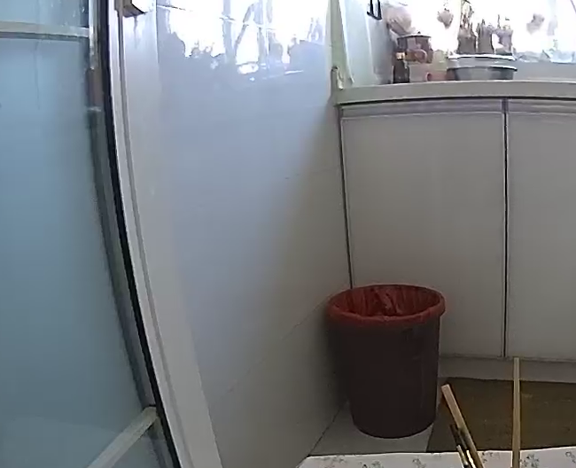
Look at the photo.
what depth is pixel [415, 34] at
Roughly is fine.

Around 1.72 m

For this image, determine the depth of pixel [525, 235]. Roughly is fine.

Around 1.20 m

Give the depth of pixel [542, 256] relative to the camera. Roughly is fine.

Around 1.19 m

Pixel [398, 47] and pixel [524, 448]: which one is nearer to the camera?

Pixel [524, 448]

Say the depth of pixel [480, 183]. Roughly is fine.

Around 1.22 m

